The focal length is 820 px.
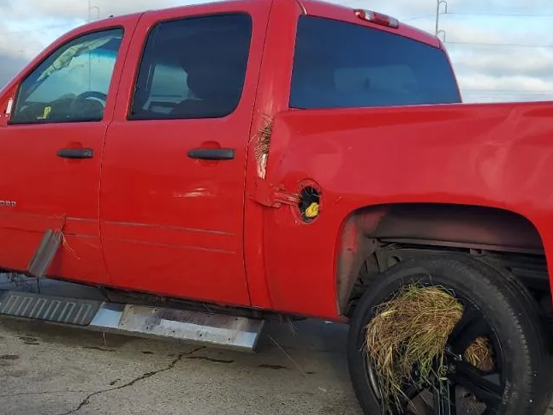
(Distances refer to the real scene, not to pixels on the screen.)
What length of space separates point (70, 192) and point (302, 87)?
5.18 ft

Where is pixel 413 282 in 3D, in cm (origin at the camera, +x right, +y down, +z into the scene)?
(58, 31, 341)

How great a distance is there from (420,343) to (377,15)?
7.07 ft

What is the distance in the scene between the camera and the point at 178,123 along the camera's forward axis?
14.3 ft

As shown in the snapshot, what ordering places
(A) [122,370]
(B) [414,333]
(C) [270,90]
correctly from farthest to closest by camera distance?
(A) [122,370] → (C) [270,90] → (B) [414,333]

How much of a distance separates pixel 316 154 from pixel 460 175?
2.47 ft

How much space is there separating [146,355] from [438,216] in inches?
101

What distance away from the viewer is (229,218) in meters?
4.03

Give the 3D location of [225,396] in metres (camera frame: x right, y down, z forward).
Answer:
(-0.27, 1.02, 4.43)

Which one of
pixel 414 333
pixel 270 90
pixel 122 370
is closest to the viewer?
pixel 414 333

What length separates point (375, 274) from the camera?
380 centimetres

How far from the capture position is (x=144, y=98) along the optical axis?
15.3 ft

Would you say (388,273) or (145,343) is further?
(145,343)

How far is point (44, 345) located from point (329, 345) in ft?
6.20

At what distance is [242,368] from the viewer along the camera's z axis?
499 centimetres

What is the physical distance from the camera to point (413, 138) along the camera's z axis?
11.0 feet

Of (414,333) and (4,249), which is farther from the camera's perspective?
(4,249)

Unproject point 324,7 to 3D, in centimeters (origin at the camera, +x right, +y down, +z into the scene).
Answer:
(26, -105, 445)

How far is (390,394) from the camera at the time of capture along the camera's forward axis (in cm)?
349

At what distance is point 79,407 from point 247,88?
1.82m

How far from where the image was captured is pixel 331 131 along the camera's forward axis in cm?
366

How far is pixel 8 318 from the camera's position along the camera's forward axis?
6317 mm
